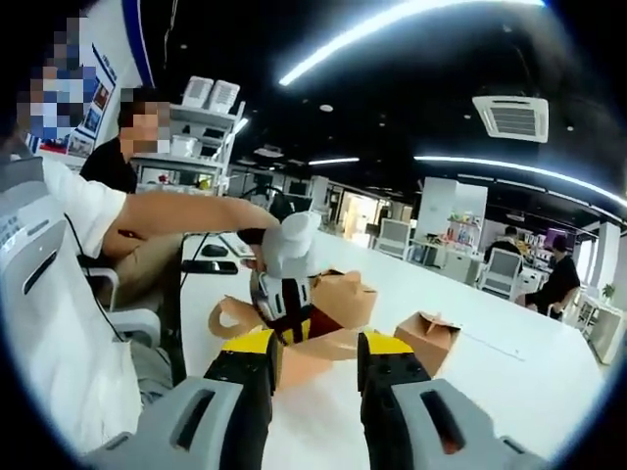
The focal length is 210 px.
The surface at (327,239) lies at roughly 1.487 m from the camera.
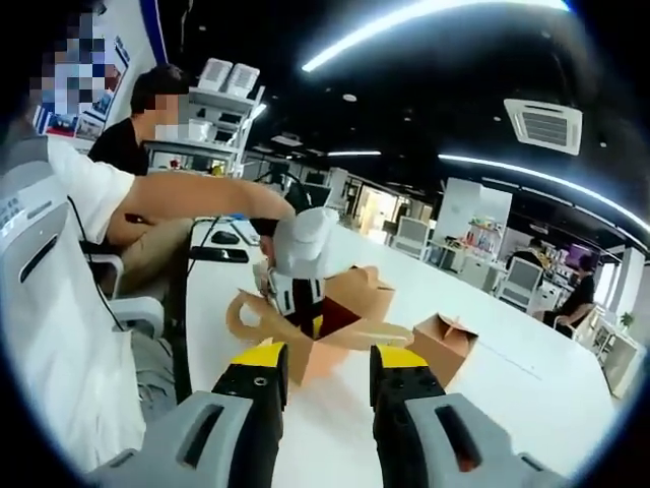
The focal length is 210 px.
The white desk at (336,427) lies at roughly 0.173 m from the camera.
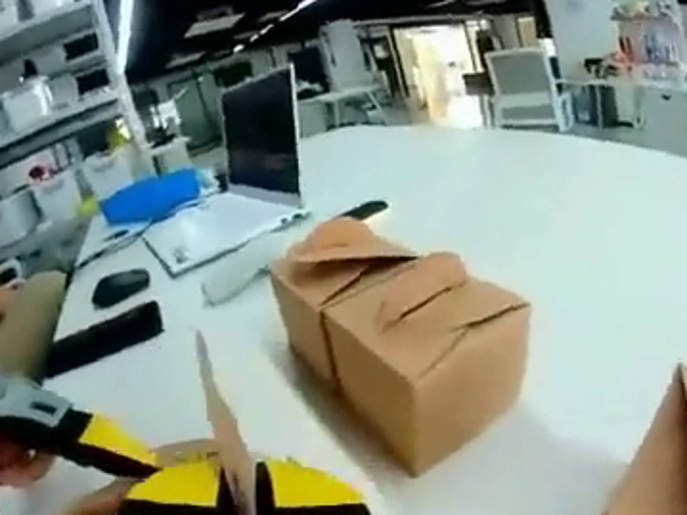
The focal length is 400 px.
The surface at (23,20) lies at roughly 1.391 m from the camera.
